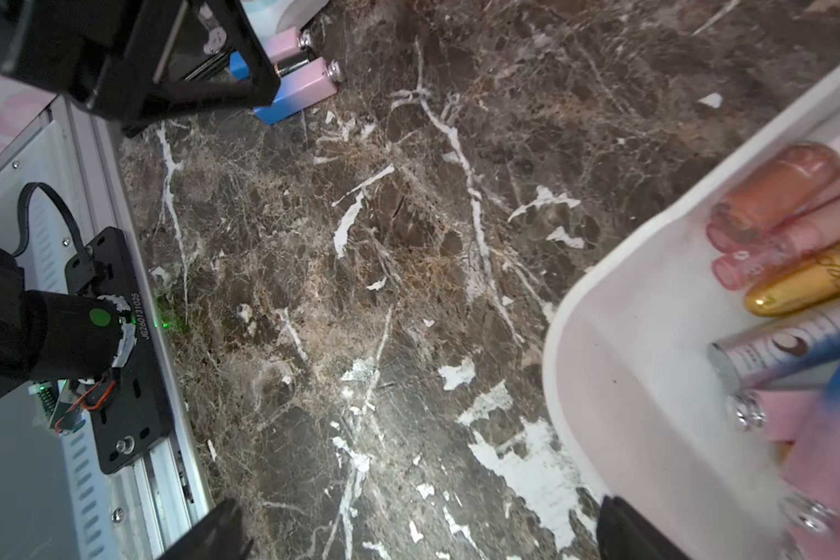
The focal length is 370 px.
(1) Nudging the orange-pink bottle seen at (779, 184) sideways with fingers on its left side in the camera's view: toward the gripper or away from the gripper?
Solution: away from the gripper
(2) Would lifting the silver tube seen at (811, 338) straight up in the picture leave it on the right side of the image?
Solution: yes
